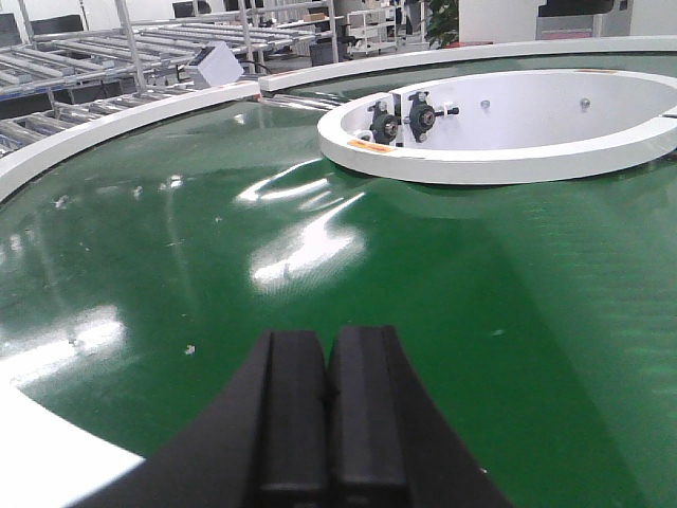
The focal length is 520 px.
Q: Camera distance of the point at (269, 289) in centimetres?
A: 46
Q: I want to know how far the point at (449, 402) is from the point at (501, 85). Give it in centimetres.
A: 94
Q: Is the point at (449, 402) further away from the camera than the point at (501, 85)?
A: no
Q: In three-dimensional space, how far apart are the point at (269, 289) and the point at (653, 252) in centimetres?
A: 33
